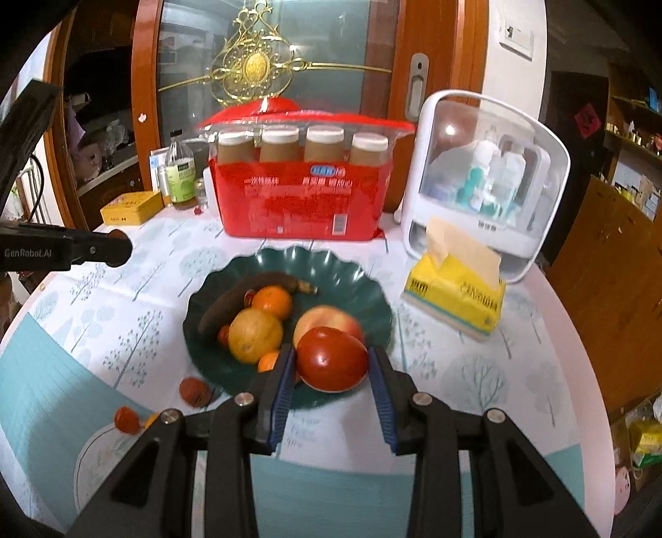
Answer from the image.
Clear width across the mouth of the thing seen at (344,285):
22.9 cm
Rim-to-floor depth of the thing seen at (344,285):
1.8 cm
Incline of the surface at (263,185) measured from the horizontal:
85 degrees
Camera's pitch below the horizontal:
38 degrees
